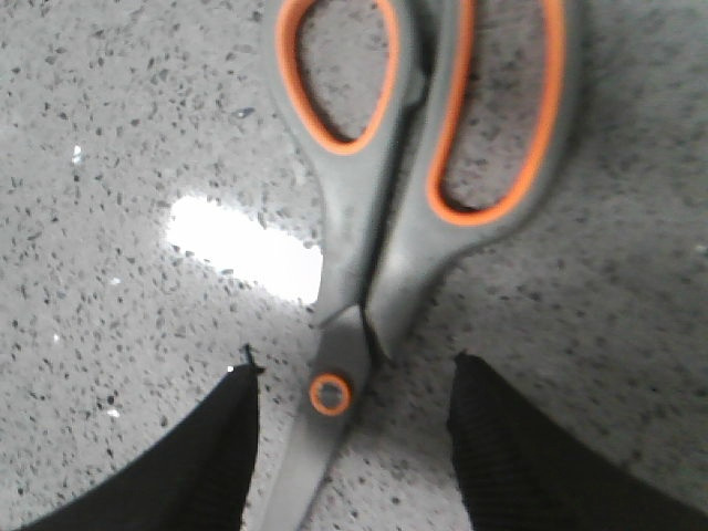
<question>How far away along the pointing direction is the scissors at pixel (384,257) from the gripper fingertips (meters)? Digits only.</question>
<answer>0.026</answer>
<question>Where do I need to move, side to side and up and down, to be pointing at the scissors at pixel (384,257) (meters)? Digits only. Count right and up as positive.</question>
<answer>0.006, 0.023</answer>
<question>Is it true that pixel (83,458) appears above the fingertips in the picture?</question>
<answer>no</answer>
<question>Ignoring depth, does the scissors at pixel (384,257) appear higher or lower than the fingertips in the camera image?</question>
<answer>higher</answer>
